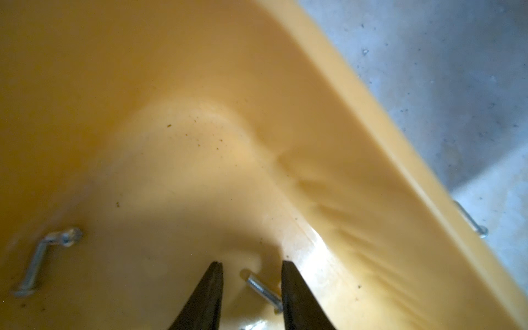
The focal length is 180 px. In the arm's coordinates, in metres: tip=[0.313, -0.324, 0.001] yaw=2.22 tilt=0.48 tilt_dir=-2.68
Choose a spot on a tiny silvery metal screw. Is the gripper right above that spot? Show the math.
Tiny silvery metal screw: at (66, 237)
Spot straight below the gripper: (258, 266)
Error right in the image: about -0.090 m
Error up in the image: about 0.019 m
Image right, in the arm's axes = (cos(yaw), sin(yaw)) = (cos(2.22), sin(2.22)) = (-0.605, 0.797)
Image up, in the arm's axes = (-sin(yaw), cos(yaw)) = (-0.797, -0.605)
Move = error right * image right + error up * image up = -0.090 * (-0.605, 0.797) + 0.019 * (-0.797, -0.605) = (0.039, -0.083) m
Target = tip + move = (0.313, -0.324) + (0.039, -0.083) = (0.352, -0.407) m
Length of the move = sqrt(0.039^2 + (-0.083)^2) = 0.092 m
Lined up (within 0.02 m)? 0.092 >= 0.02, so no
